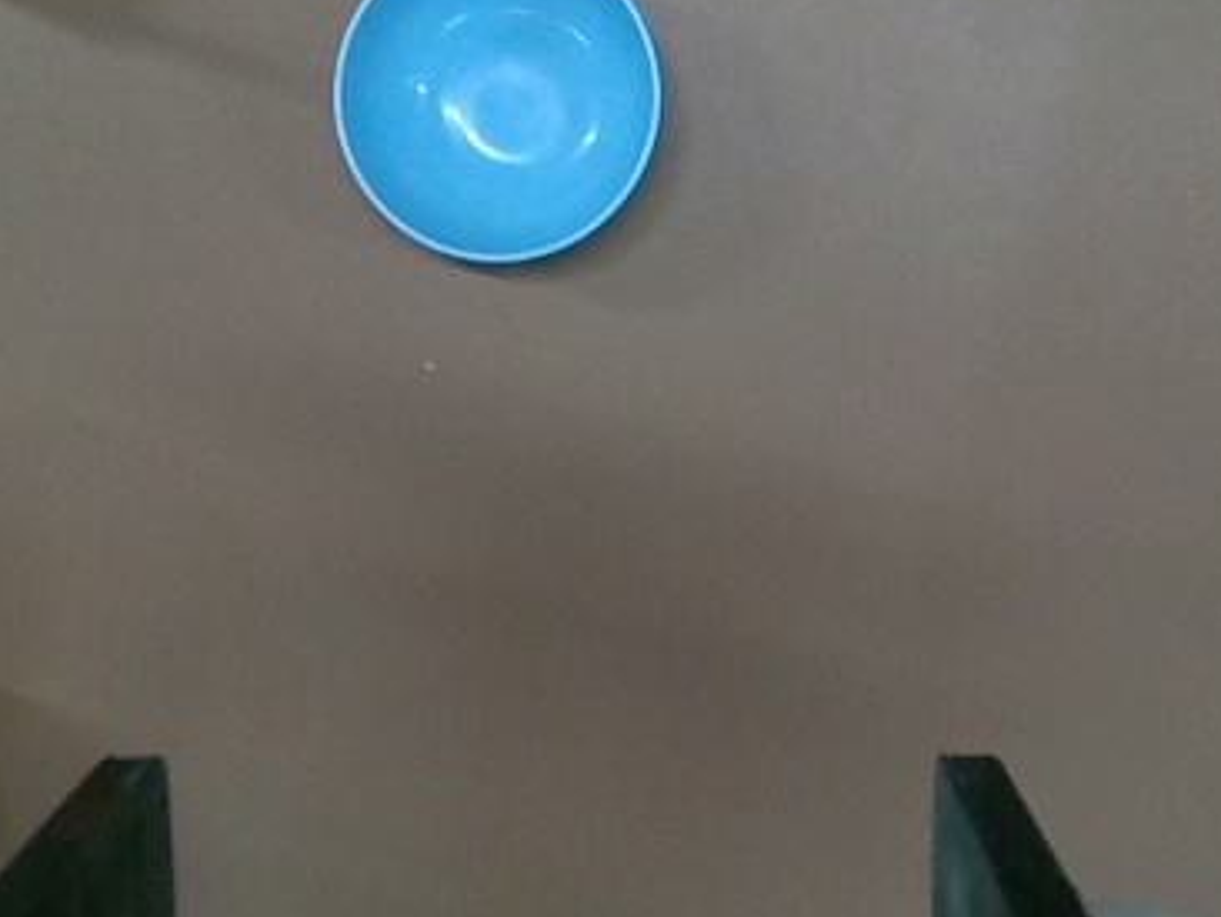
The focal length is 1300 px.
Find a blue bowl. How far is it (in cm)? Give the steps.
Position in the image: (498, 95)
Endpoints: (335, 96), (658, 96)
Apparent span = 658 - 335 = 323 px
Real span ≈ 13.3 cm
Depth = focal length × real span / apparent span = 1300 × 13.3 / 323 = 53.5 cm
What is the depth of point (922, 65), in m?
0.561
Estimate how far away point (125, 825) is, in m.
0.137
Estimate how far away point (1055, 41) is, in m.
0.556
